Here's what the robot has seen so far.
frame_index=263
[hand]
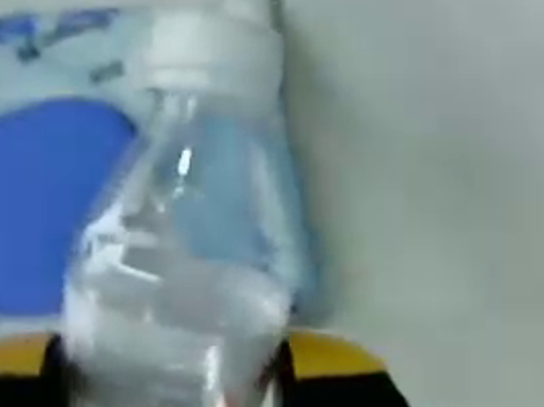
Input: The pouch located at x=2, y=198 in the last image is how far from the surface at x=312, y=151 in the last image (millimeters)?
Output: 104
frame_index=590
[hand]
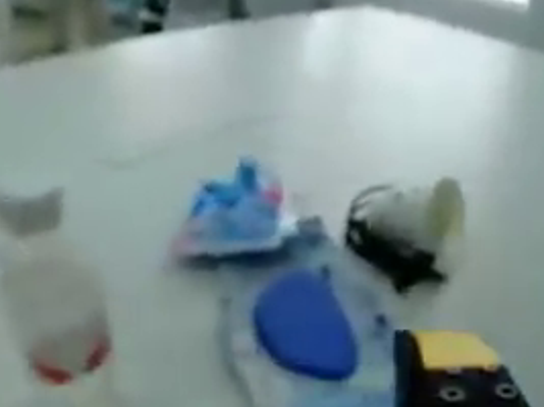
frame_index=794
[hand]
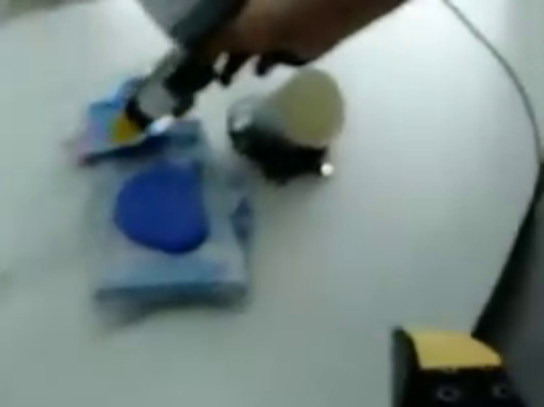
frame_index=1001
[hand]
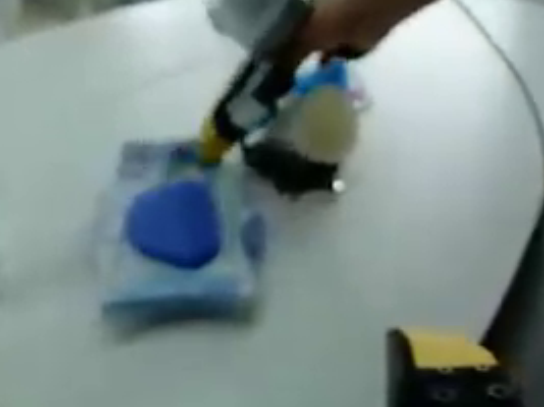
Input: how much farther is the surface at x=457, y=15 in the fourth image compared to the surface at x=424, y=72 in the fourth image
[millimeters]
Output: 430
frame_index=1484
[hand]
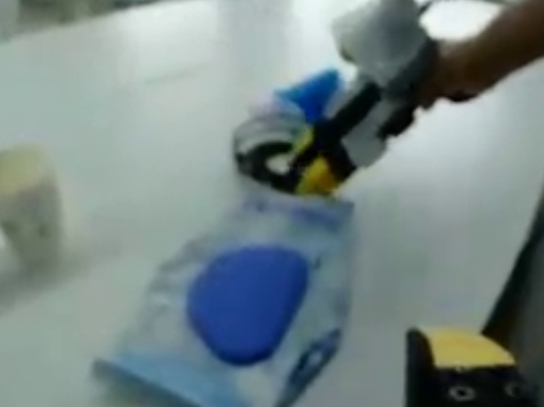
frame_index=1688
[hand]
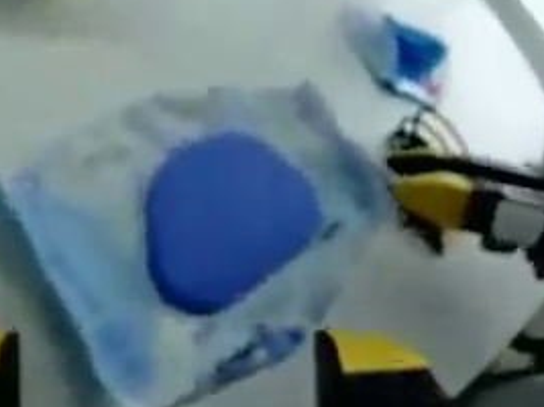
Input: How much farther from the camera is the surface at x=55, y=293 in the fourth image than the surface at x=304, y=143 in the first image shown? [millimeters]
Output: 148
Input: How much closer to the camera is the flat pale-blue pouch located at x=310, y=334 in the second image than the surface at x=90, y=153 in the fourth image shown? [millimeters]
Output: 139
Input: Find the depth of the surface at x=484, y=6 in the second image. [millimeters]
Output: 2155
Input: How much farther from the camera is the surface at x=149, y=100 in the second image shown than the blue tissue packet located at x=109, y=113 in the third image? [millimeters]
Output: 351
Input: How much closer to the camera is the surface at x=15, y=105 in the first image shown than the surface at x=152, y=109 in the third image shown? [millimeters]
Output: 198
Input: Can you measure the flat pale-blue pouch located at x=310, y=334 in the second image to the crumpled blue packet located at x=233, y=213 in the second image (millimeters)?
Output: 119
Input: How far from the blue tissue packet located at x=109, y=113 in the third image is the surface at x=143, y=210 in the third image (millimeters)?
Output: 108
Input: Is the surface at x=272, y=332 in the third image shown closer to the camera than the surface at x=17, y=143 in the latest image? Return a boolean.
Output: False
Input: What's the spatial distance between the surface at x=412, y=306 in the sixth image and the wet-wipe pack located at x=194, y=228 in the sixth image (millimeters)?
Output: 175
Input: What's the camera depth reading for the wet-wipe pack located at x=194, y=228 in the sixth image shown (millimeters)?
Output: 180
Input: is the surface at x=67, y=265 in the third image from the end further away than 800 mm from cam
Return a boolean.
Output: False
